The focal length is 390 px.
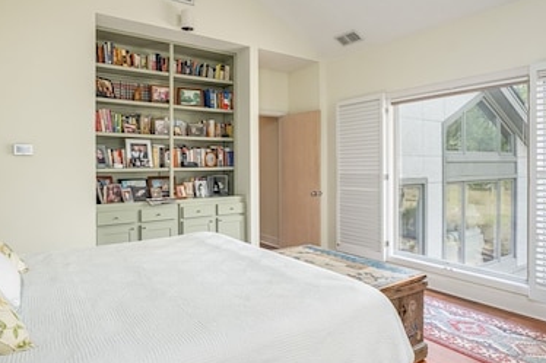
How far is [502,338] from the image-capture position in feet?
9.25

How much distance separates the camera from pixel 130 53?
403 centimetres

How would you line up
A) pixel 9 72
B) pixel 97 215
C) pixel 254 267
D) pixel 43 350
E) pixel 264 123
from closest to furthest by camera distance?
pixel 43 350 < pixel 254 267 < pixel 9 72 < pixel 97 215 < pixel 264 123

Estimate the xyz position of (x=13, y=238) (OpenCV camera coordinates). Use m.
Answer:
(-2.06, 0.45, 3.12)

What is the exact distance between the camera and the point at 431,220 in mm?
5109

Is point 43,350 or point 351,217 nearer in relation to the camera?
point 43,350

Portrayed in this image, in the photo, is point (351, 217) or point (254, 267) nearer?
point (254, 267)

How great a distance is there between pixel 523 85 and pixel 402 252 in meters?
2.13

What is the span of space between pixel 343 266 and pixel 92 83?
8.62ft

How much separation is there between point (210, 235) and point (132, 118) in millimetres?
1862

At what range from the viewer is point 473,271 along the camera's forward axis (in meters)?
3.70

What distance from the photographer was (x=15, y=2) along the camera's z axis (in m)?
3.05

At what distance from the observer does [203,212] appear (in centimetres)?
423

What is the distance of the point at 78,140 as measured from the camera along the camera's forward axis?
336 cm

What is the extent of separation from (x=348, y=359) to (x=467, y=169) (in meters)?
4.38

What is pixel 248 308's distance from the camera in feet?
5.04

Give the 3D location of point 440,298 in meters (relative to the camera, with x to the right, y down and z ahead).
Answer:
(1.56, 1.08, 3.67)

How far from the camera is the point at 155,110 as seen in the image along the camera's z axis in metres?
4.31

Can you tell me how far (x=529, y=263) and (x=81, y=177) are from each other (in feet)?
12.5

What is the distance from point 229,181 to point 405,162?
2.16 metres

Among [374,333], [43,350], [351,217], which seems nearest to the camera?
[43,350]

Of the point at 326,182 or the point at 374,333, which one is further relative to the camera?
the point at 326,182

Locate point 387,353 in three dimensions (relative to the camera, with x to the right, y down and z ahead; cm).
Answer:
(49, 73, 169)
